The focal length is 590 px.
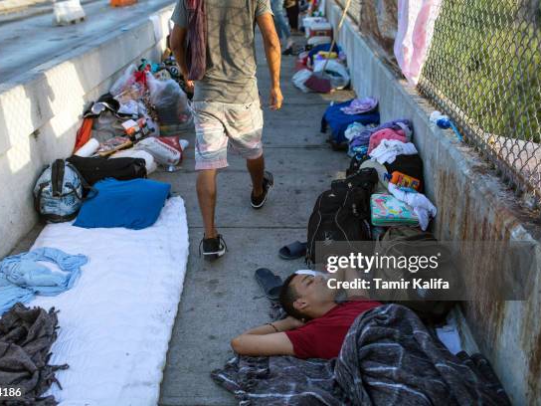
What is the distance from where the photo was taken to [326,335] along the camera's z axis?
3.04 metres

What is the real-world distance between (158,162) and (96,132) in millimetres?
759

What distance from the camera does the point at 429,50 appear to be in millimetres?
5102

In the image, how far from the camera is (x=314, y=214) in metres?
4.23

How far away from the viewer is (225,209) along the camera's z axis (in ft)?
16.4

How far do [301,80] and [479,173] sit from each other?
20.1ft

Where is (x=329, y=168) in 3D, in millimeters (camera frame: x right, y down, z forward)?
(587, -341, 5874)

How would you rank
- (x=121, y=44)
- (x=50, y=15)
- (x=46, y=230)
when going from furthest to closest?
(x=50, y=15), (x=121, y=44), (x=46, y=230)

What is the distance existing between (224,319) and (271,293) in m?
0.36

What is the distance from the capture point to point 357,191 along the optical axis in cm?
431

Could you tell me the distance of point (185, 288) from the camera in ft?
12.7

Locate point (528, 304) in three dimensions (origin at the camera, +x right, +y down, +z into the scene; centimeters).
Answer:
(106, 41, 245)

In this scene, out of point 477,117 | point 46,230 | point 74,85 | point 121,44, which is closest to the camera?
point 477,117

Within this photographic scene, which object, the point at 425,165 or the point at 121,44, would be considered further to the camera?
the point at 121,44

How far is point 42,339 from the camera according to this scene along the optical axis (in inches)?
126

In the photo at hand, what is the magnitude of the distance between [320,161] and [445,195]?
2381 millimetres

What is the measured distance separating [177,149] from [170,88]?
111 centimetres

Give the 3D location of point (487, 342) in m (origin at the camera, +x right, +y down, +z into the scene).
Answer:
(1.06, 0.68, 2.91)

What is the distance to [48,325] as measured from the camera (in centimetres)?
330

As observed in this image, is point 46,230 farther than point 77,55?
No

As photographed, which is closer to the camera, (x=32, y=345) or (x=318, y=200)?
(x=32, y=345)

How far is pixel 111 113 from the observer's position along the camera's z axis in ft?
20.4

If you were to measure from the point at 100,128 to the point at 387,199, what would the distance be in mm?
3352
